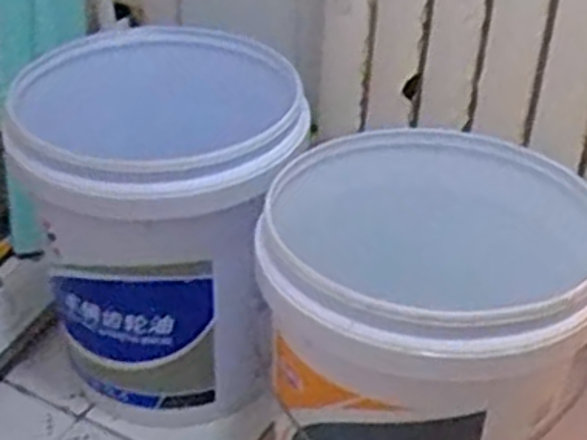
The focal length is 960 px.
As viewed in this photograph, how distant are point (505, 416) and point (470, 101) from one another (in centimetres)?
45.5

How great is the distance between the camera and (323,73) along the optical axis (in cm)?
120.3

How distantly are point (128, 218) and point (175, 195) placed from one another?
5.7 cm

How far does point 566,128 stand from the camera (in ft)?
3.593

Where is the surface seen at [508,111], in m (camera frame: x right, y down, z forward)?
(0.254, -0.127, 1.155)

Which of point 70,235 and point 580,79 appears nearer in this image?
point 70,235

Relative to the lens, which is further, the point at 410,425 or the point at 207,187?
the point at 207,187

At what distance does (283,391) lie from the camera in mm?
843

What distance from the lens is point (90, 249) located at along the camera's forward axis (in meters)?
0.960

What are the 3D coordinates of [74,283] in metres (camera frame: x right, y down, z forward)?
(-0.231, 0.067, 1.000)

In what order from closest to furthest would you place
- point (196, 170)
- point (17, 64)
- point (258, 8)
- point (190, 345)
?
point (196, 170) < point (190, 345) < point (17, 64) < point (258, 8)

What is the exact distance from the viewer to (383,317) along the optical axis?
2.426 ft

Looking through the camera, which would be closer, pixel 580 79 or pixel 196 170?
pixel 196 170

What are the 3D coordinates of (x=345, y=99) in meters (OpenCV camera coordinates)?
(0.064, -0.149, 1.206)

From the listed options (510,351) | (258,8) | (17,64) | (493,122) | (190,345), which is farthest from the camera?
(258,8)

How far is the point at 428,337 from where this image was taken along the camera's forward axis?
725 millimetres

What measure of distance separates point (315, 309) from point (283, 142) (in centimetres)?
24.1

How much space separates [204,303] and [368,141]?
0.241 m

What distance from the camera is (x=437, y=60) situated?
111.2cm

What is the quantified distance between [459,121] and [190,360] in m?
0.432

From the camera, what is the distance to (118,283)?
3.227 ft

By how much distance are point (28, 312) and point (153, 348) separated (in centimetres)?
27.6

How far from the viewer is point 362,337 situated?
75.4 cm
